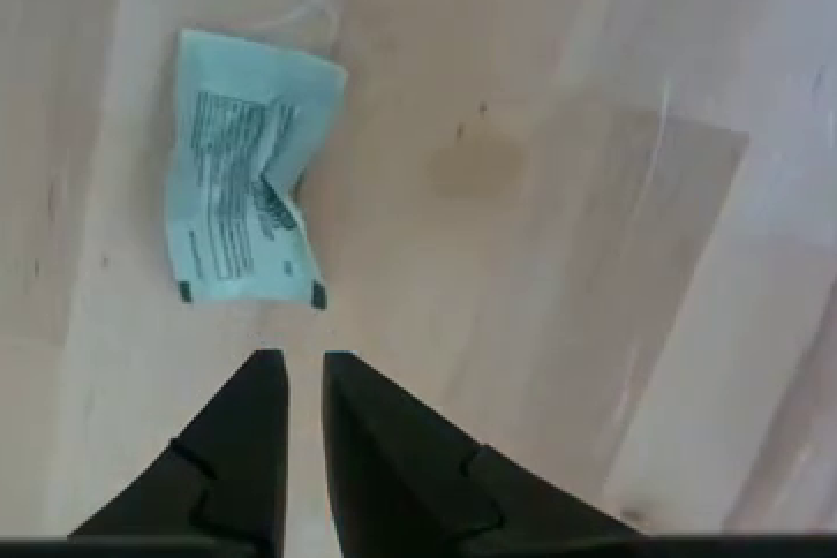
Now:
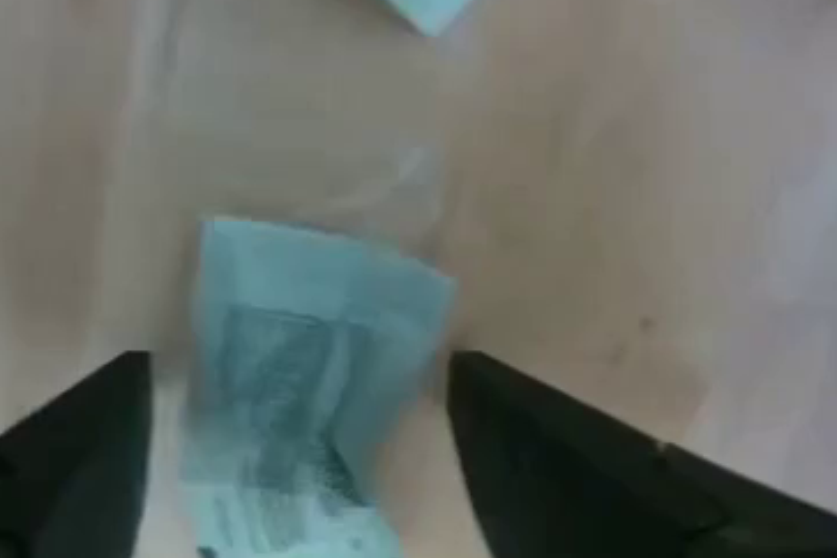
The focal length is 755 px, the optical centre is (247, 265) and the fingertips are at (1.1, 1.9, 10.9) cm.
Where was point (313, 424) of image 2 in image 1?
[255, 170]
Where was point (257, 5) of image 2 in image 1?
out of view
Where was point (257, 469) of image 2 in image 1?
[217, 203]
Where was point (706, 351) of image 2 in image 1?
[524, 129]
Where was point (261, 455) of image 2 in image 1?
[220, 193]
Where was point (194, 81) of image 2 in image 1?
out of view
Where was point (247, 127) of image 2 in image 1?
out of view
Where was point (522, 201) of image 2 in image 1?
[392, 20]
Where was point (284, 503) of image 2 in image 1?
[236, 227]
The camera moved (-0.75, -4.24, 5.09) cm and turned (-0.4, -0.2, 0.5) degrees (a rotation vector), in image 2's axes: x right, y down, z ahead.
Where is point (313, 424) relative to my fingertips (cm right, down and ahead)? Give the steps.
Same point in image 1: (255, 170)
Lens distortion: small
Without the rotation = (255, 170) rotated by (0.4, 0.2, -0.5) degrees = (257, 165)
Disparity in y = 165 − 424 = -259 px
Pixels from centre = 165 − 265 = -100 px
Depth = (focal length × move down − pixels from centre × move ahead) / disparity = (755 × (-4.24) − (-100) × 5.09) / (-259) = (-3201.2 − (-509)) / (-259) = -2692.2 / (-259) = 10.4 cm
Right of the camera = (x − centre x) × depth / focal length = (313 − 247) × 10.4 / 755 = 0.9 cm
Down from the camera = (y − centre y) × depth / focal length = (424 − 265) × 10.4 / 755 = 2.2 cm
From the fingertips = (right, down, depth) − fingertips = (0.9, 2.2, 10.4) − (1.1, 1.9, 10.9) = (-0.2, 0.3, -0.5) cm
Is that point where the fingertips would close? yes
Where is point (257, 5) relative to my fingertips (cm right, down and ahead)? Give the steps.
Same point in image 1: out of view, so can't triangulate
Estimated depth ≈ 9.6 cm
Right of the camera = (x − centre x) × depth / focal length = (257 − 247) × 9.6 / 755 = 0.1 cm
Down from the camera = (y − centre y) × depth / focal length = (5 − 265) × 9.6 / 755 = -3.3 cm
From the fingertips = (right, down, depth) − fingertips = (0.1, -3.3, 9.6) − (1.1, 1.9, 10.9) = (-1.0, -5.2, -1.3) cm
Is that point where the fingertips would close? no
